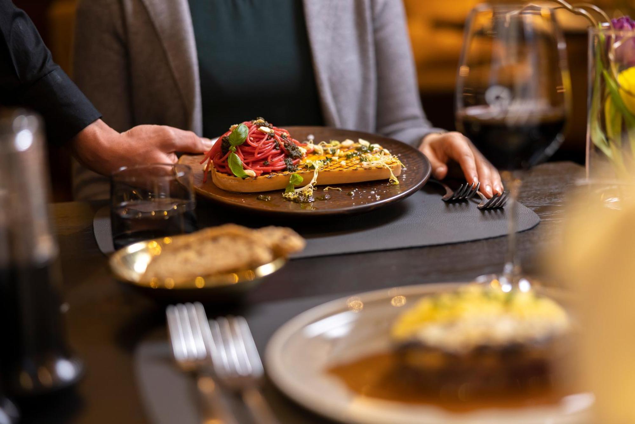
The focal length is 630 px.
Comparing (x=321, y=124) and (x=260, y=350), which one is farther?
(x=321, y=124)

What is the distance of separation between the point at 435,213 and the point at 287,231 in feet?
1.67

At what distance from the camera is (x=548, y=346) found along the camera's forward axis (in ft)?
1.95

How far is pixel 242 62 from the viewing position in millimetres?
2168

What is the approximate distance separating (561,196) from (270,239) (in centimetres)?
86

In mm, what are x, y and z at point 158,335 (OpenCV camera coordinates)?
(-197, 153, 781)

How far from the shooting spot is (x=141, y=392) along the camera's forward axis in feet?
2.15

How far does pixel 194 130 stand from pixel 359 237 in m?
1.06

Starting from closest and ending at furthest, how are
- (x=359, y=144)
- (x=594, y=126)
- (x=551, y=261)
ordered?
(x=551, y=261)
(x=594, y=126)
(x=359, y=144)

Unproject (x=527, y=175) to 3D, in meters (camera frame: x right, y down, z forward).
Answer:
(0.55, -0.10, 1.65)

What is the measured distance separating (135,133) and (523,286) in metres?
1.03

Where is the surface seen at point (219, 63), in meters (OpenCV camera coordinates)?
(-0.34, -0.51, 2.15)

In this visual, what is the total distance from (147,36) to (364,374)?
1.75m

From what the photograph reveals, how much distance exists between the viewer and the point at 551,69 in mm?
759

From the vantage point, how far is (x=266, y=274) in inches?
30.9

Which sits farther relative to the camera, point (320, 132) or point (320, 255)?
point (320, 132)

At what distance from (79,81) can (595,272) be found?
177 cm

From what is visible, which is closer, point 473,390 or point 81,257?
point 473,390

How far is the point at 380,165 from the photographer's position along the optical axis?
1.39 metres

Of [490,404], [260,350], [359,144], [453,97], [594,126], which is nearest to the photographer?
[490,404]

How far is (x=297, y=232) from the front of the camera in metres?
1.23

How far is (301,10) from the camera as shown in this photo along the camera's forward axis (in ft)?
7.38

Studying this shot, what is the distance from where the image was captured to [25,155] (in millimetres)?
605
